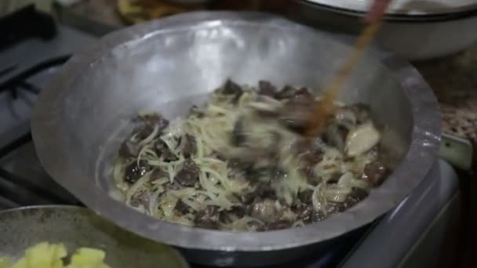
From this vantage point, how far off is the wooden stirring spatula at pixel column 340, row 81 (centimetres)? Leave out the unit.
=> 82.6
